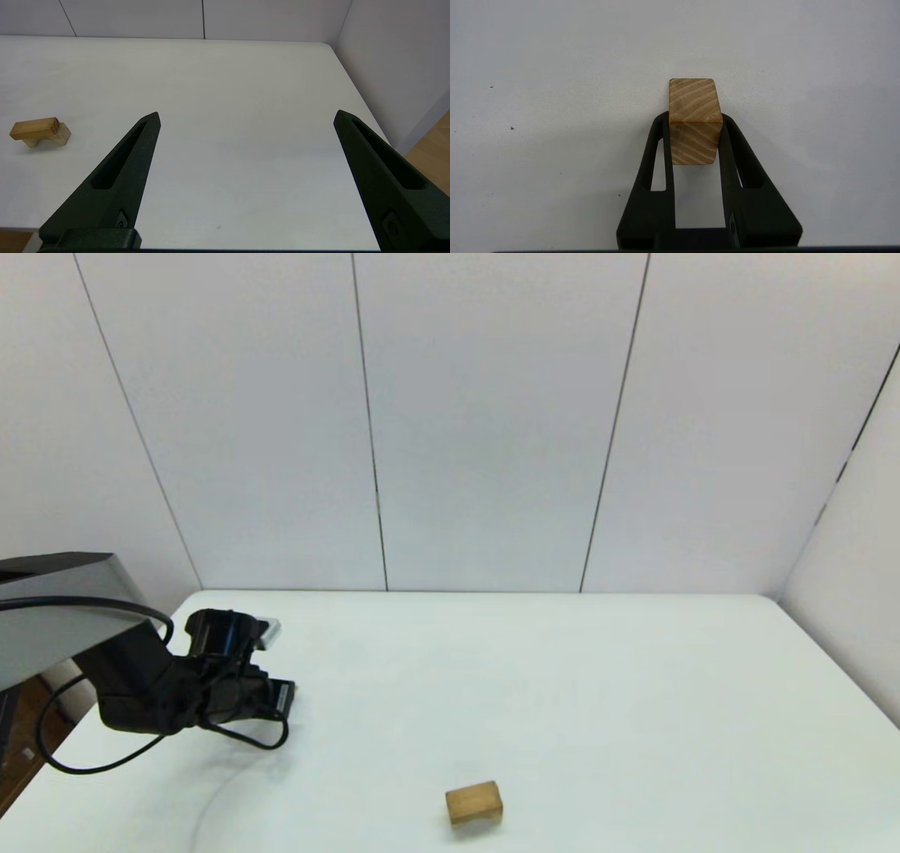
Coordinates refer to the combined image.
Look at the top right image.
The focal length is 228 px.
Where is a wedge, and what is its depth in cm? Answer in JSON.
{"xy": [693, 121], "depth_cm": 10.1}
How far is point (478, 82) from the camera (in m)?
0.123
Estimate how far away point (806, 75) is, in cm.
13.1
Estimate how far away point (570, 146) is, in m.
0.126
